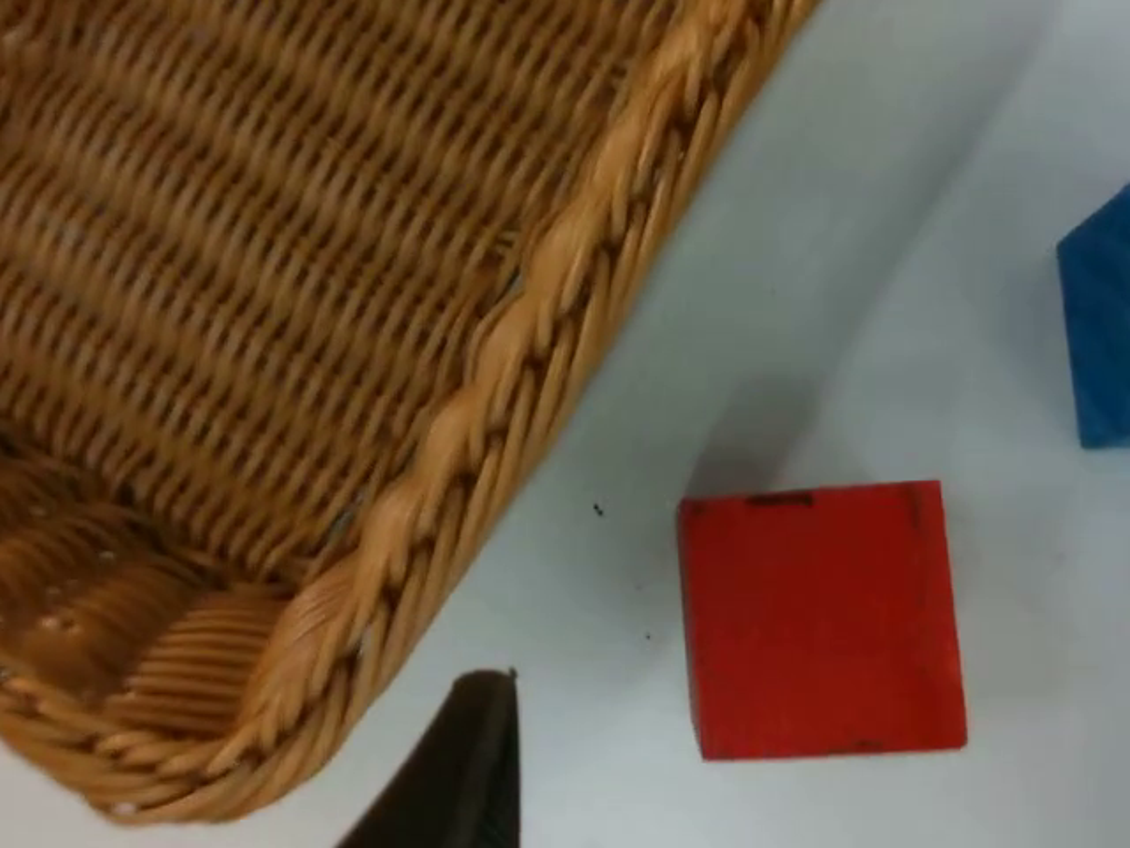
Find the distance between the basket at column 514, row 371 and the red cube at column 821, row 619.
Options: 154 millimetres | 72 millimetres
Answer:
72 millimetres
30 millimetres wide hole, the red cube at column 821, row 619 pass or not
Options: No | Yes
Answer:
No
Say the depth of the basket at column 514, row 371.
Options: 950 millimetres | 557 millimetres | 327 millimetres | 192 millimetres
Answer:
192 millimetres
